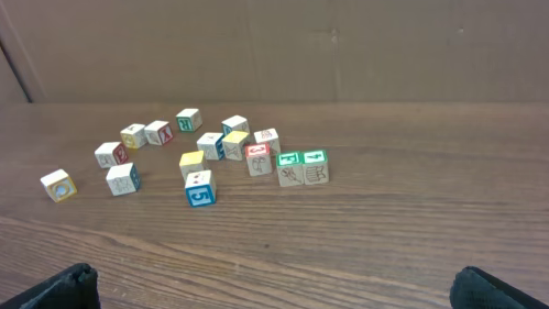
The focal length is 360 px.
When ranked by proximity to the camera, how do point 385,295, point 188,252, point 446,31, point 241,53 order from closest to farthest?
1. point 385,295
2. point 188,252
3. point 446,31
4. point 241,53

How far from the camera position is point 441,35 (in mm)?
527

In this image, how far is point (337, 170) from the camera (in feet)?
1.479

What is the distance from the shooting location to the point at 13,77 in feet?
3.096

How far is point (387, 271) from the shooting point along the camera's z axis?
307 mm

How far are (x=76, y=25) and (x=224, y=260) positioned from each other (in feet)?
2.254

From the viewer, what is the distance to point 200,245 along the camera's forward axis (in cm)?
37.3

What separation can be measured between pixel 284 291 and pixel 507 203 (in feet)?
0.792

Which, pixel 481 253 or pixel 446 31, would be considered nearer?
pixel 481 253

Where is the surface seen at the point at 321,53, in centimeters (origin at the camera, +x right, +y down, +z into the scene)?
(8.1, -17.3, 60.8)

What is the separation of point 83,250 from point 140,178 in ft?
0.452

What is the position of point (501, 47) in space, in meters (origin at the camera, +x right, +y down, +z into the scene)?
(0.331, -0.156, 0.507)

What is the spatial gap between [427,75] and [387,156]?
193mm

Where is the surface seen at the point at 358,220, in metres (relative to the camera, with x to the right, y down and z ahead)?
(0.087, 0.068, 0.367)

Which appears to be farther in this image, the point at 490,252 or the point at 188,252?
the point at 188,252

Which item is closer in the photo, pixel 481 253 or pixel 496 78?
pixel 481 253

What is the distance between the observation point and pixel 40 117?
32.61 inches

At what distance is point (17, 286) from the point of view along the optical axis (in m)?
0.364

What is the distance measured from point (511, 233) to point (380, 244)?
11.8cm

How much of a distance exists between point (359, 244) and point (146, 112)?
0.565 meters

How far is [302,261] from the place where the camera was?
1.090 feet

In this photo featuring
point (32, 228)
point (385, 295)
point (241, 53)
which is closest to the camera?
point (385, 295)

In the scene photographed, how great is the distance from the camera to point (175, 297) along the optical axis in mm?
320
